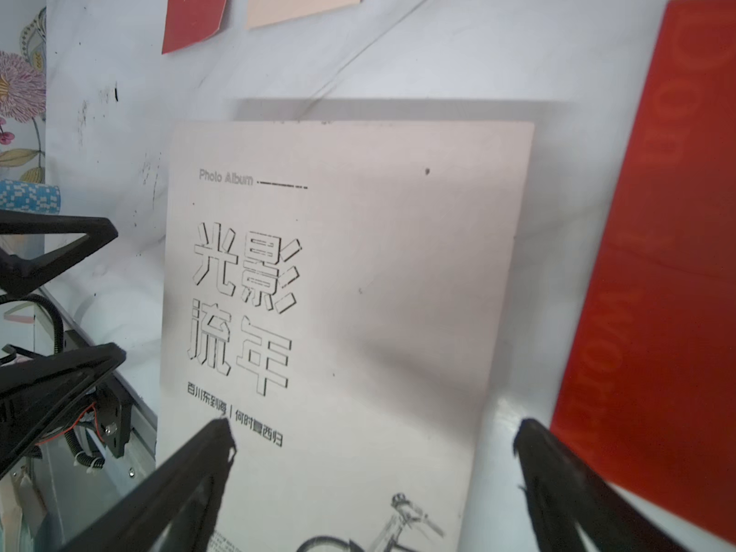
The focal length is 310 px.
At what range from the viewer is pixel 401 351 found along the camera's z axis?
0.11 meters

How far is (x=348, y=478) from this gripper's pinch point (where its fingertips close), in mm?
44

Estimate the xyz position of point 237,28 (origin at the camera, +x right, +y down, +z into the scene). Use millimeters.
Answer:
(-87, -153, 200)

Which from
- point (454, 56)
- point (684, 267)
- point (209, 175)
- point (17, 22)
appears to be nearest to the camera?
point (684, 267)

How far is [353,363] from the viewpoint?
122 mm

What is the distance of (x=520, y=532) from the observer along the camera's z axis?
12.5 cm

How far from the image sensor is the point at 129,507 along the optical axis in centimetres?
6.6

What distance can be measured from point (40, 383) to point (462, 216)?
186 mm

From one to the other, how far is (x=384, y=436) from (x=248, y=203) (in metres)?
0.11

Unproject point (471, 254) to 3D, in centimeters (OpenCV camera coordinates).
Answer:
(3.3, -0.7, 9.9)

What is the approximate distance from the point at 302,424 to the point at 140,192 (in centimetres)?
27.3

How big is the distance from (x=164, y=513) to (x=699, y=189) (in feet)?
0.53

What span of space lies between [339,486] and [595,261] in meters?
0.13

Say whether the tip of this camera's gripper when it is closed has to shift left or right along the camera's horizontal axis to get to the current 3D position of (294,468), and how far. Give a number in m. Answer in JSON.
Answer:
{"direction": "left", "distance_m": 0.034}

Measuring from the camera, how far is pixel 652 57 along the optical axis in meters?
0.09

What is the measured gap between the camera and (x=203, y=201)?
6.16 inches

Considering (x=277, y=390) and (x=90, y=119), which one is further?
(x=90, y=119)

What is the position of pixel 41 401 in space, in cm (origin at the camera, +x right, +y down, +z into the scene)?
(-14.8, 5.3, 14.3)

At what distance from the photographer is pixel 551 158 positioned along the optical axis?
11.0 cm

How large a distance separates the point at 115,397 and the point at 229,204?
30.7 centimetres

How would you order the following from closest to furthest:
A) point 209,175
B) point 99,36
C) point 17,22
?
point 209,175 < point 99,36 < point 17,22

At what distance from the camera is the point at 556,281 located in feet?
0.37

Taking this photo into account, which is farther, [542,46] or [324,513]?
[324,513]

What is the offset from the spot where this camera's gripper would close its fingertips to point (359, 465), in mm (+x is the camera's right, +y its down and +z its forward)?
(-5, 23, 28)

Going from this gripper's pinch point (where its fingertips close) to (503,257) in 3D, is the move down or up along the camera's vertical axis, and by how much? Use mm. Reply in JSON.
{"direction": "up", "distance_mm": 53}

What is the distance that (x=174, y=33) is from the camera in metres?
0.24

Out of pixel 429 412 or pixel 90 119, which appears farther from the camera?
pixel 90 119
